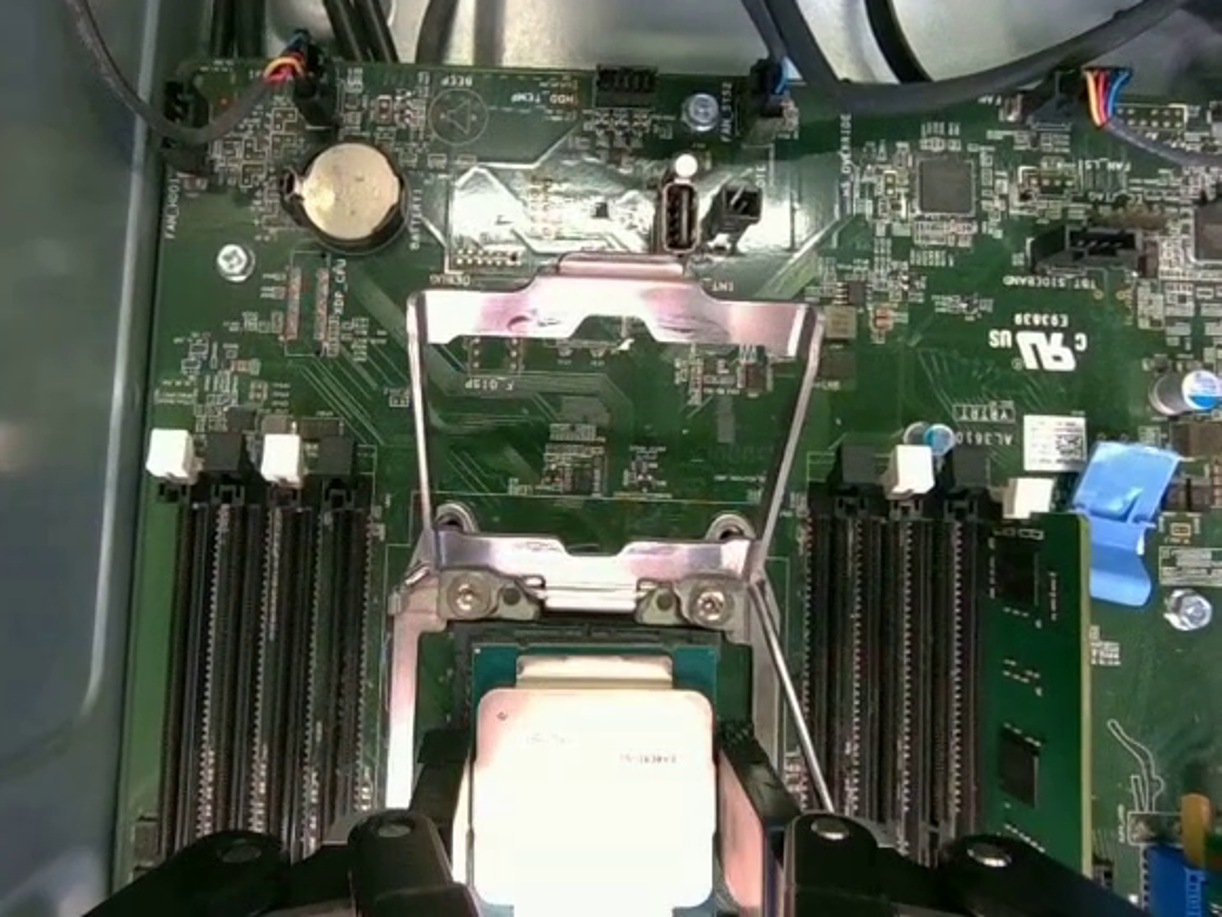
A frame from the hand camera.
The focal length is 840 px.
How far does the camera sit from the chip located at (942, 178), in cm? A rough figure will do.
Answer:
17 cm
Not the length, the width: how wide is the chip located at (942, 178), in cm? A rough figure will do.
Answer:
1 cm
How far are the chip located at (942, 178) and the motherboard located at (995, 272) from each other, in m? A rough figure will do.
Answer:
0.02 m
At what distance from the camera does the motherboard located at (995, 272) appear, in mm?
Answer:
172 mm
